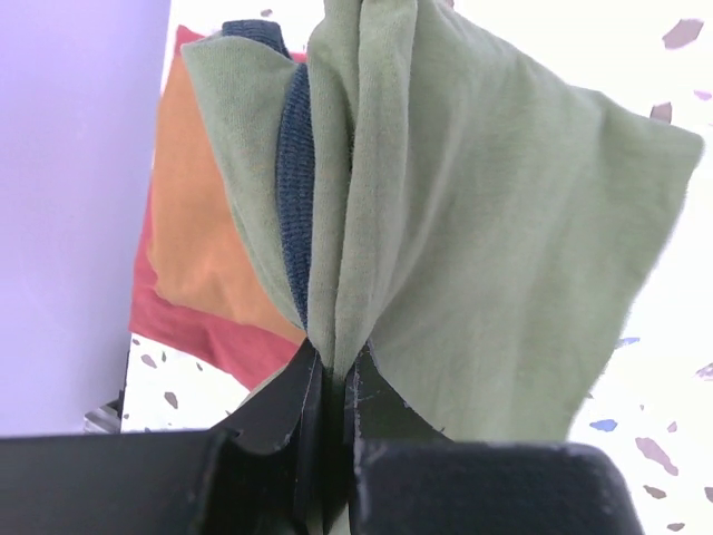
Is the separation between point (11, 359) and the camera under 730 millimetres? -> Yes
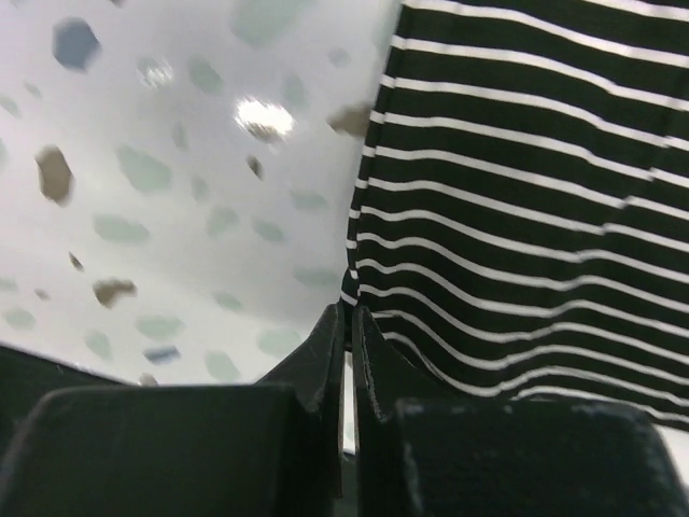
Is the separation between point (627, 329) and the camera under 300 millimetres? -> Yes
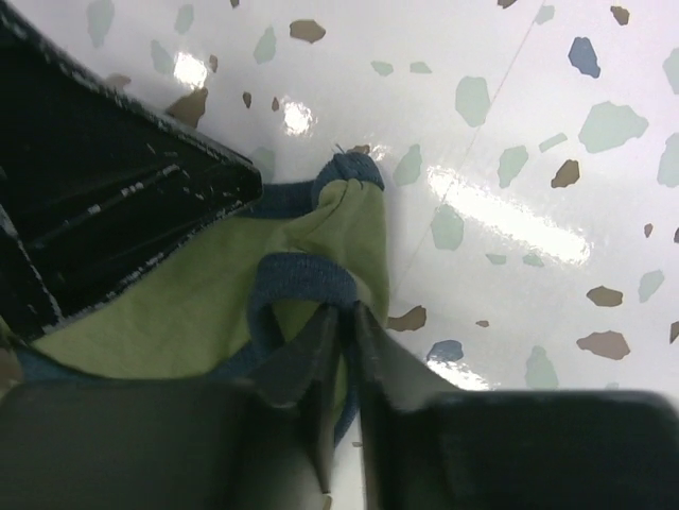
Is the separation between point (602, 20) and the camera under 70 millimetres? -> No
